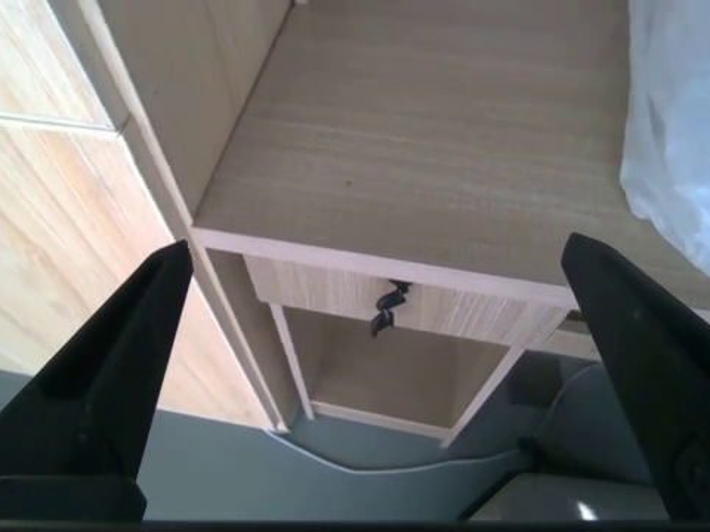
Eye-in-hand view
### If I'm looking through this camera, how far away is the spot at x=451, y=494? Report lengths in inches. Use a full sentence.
Relative to the camera, the spot at x=451, y=494 sits at a depth of 37.7 in.

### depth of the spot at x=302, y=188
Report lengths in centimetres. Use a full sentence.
From the viewpoint of this photo, the spot at x=302, y=188 is 41.7 cm away.

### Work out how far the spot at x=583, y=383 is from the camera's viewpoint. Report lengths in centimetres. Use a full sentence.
Relative to the camera, the spot at x=583, y=383 sits at a depth of 107.8 cm.

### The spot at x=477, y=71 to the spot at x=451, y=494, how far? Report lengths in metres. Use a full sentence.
The direct distance between the spot at x=477, y=71 and the spot at x=451, y=494 works out to 0.797 m.

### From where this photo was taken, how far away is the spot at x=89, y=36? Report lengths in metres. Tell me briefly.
The spot at x=89, y=36 is at a depth of 0.252 m.

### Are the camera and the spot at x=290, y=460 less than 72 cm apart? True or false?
False

